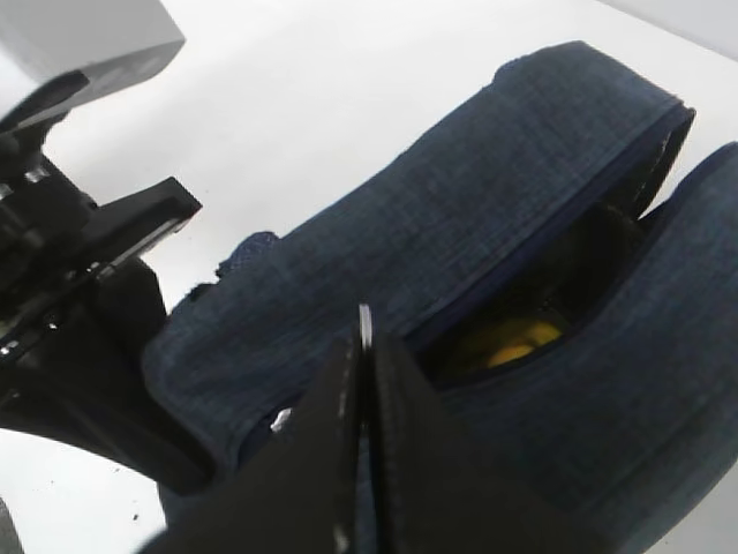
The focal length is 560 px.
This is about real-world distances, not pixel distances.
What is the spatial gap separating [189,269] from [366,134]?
179 millimetres

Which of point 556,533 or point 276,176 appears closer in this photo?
point 556,533

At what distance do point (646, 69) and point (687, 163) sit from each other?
0.10m

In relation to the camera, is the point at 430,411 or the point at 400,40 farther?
the point at 400,40

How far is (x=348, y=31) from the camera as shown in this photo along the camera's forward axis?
550mm

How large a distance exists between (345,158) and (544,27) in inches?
8.42

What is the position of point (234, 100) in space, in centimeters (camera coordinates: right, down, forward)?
(-12.7, -14.4, 52.7)

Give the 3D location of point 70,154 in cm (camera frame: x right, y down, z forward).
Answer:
(-28.0, -9.4, 53.1)

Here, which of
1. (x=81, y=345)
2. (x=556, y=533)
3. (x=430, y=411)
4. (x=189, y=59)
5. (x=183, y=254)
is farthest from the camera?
(x=189, y=59)

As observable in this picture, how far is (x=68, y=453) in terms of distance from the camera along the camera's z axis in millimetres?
368

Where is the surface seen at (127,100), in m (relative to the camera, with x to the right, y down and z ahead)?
(-0.239, -0.151, 0.557)

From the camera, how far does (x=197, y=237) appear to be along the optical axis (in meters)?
0.45

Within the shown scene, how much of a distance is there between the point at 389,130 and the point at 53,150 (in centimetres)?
32.2

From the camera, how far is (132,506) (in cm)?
34.2

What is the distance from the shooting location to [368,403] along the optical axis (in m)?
0.11

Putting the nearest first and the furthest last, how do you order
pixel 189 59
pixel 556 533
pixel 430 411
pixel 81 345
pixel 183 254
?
pixel 556 533 < pixel 430 411 < pixel 81 345 < pixel 183 254 < pixel 189 59

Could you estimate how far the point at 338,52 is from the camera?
537mm

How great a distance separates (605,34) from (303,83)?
0.866 feet

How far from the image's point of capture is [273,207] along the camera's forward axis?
448 mm

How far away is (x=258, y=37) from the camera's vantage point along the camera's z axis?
0.57 meters

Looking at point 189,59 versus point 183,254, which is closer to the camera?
point 183,254

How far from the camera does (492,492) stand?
2.64 inches

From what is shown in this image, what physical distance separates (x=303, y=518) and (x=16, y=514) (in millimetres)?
385
